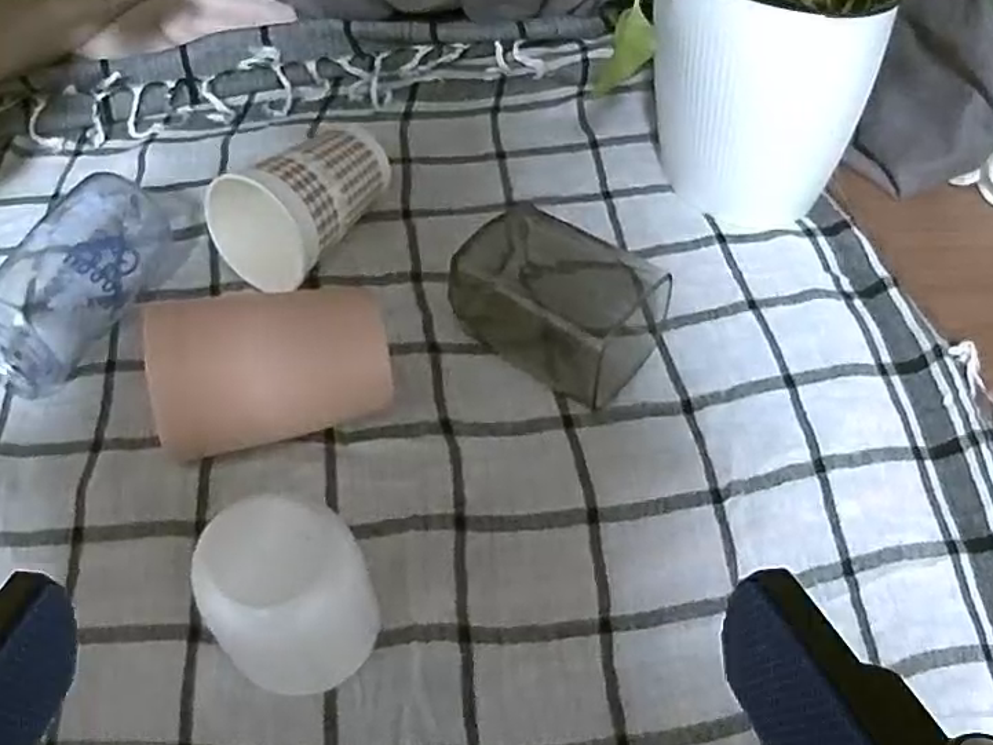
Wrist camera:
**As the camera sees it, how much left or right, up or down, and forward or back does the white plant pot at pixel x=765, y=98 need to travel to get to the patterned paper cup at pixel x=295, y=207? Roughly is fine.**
left: 25 centimeters, then down: 6 centimeters, then forward: 3 centimeters

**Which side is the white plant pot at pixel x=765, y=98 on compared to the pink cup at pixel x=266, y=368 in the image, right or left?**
right

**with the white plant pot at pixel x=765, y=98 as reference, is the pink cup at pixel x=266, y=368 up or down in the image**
down

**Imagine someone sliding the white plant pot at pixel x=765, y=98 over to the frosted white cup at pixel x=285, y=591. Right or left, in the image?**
left

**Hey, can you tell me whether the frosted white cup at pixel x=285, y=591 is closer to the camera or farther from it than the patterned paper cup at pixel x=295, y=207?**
closer

